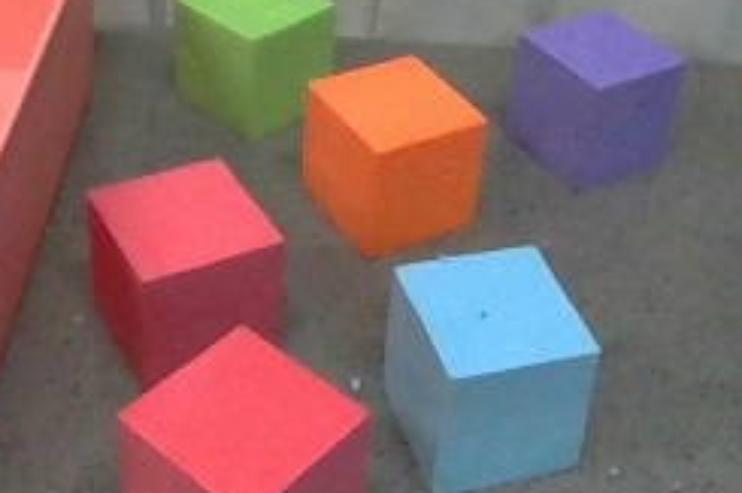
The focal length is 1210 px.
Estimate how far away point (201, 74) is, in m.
0.639
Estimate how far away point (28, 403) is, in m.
0.466
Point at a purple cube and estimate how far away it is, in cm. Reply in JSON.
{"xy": [598, 89], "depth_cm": 57.2}
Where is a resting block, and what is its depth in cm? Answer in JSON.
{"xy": [186, 255], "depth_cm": 45.4}
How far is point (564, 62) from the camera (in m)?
0.589
